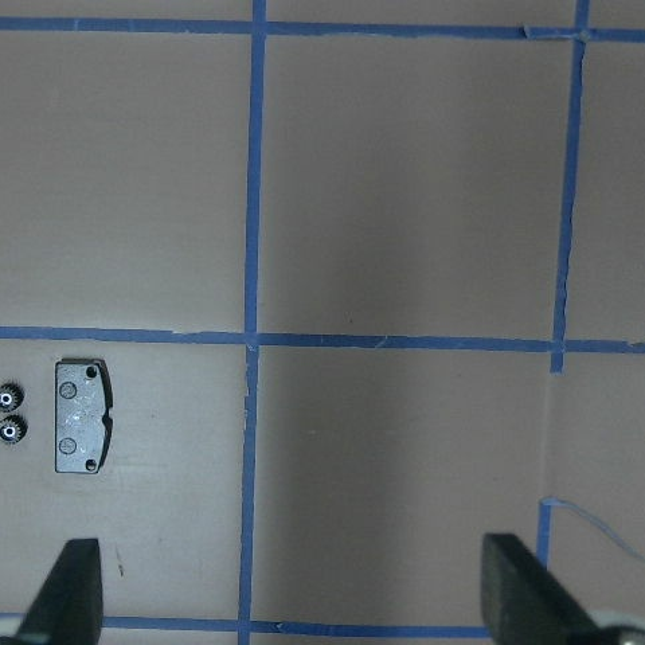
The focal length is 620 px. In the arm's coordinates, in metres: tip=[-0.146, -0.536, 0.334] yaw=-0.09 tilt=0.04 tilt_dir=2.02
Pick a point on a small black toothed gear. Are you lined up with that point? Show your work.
Small black toothed gear: at (7, 399)
Spot straight below the gripper: (263, 366)
Gap right in the picture ≈ -0.205 m
Gap up in the picture ≈ -0.024 m
Picture right, in the arm's axes = (cos(yaw), sin(yaw)) = (cos(-0.09), sin(-0.09)) = (0.996, -0.090)
Picture up, in the arm's axes = (-sin(yaw), cos(yaw)) = (0.090, 0.996)
Move = gap right × picture right + gap up × picture up = -0.205 × (0.996, -0.090) + (-0.024) × (0.090, 0.996) = (-0.206, -0.005) m
Goal = tip + move = (-0.146, -0.536) + (-0.206, -0.005) = (-0.352, -0.541) m
Distance to move = √((-0.206)² + (-0.005)²) = 0.206 m
Lined up (within 0.02 m)? 0.206 ≥ 0.02, so no
